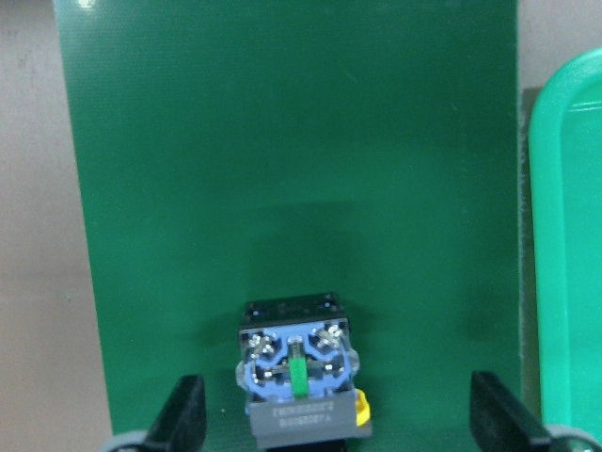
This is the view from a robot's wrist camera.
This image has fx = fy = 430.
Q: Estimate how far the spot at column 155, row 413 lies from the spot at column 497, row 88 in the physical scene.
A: About 16.0 cm.
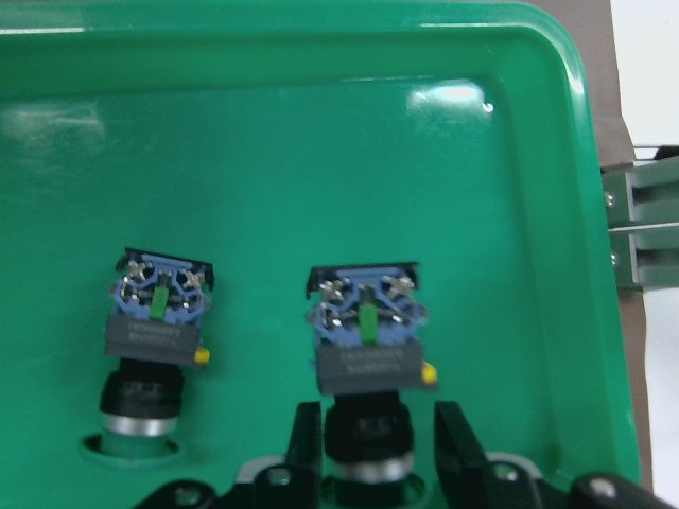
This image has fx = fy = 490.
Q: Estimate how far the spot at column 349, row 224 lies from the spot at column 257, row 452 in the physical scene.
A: About 11.3 cm.
